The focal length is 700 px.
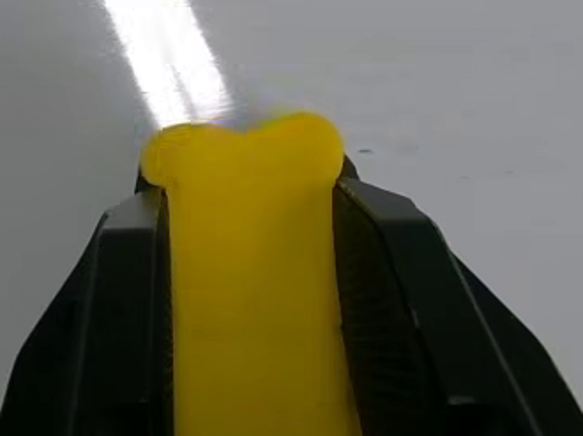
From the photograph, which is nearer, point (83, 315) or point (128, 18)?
point (83, 315)

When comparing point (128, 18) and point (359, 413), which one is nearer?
point (359, 413)

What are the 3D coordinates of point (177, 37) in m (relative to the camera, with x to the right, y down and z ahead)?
(-0.021, -0.033, 0.126)

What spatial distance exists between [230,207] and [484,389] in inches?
1.60

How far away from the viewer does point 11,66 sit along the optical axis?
4.64 inches

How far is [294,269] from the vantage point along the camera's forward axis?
9.3cm

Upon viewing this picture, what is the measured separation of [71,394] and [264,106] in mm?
77

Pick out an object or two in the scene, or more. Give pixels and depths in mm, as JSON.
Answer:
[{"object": "eraser", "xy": [253, 343], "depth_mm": 89}]

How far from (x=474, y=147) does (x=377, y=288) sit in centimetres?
6.4

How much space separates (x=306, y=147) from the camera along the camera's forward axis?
0.10m

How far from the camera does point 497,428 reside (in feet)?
0.22

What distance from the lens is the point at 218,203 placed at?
0.309 feet

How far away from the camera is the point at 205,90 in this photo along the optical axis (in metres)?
0.13

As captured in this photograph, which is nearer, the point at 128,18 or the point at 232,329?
the point at 232,329

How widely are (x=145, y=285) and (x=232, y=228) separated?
0.082 feet

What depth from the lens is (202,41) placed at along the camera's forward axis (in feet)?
0.41

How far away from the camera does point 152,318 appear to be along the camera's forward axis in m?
0.07

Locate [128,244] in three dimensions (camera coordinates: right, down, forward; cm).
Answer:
(-1.8, 0.3, 7.5)
